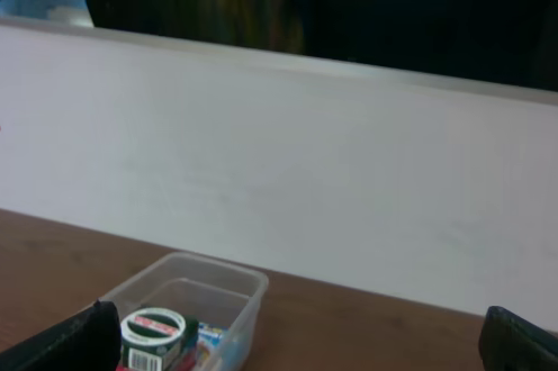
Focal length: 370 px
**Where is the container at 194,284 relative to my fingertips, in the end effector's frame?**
Left: 12.9 centimetres; down: 20.5 centimetres; forward: 28.6 centimetres

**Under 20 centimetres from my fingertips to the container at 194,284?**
No

